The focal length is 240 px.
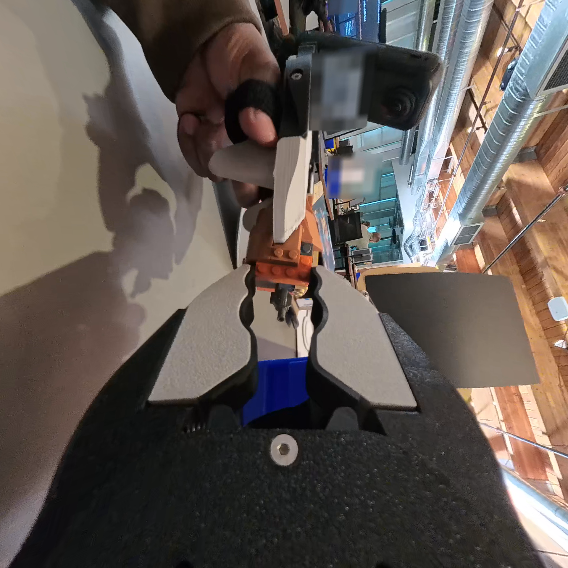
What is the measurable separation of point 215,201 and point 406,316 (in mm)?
543

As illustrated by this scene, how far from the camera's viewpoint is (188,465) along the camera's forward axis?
0.155 ft

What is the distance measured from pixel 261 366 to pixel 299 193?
0.623 ft

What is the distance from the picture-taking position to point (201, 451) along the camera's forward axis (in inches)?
1.93

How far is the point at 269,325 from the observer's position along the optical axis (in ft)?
1.331

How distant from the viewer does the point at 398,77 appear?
166 mm

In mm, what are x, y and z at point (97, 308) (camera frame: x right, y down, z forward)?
(-117, 15, 150)

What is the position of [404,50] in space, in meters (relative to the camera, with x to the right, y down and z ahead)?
(0.083, -0.160, 0.163)

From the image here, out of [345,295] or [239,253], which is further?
[239,253]

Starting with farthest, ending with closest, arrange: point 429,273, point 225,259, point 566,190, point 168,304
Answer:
1. point 566,190
2. point 429,273
3. point 225,259
4. point 168,304

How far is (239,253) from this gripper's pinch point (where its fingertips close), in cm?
18.2

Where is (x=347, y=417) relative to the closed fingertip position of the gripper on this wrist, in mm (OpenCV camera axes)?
(16, 42, -85)

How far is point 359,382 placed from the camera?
0.068m

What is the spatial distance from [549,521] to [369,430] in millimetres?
5035

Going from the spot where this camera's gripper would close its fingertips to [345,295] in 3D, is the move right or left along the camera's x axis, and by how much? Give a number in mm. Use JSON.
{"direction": "right", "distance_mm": 27}

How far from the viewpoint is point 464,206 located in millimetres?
3736

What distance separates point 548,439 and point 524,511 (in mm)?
1043

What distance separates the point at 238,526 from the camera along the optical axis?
0.040 m

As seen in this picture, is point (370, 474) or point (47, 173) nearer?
point (370, 474)

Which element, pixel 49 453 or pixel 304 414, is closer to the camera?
pixel 49 453

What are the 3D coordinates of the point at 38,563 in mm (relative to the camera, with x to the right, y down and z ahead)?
(-40, 45, 39)

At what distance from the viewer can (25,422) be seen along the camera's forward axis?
11.3cm

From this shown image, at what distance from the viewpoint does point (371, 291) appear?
637 millimetres

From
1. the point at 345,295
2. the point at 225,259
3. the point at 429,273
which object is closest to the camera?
the point at 345,295

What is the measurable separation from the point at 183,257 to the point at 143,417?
188mm

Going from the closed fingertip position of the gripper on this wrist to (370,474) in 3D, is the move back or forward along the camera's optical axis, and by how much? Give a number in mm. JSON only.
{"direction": "back", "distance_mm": 98}

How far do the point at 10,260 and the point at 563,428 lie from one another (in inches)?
205.78
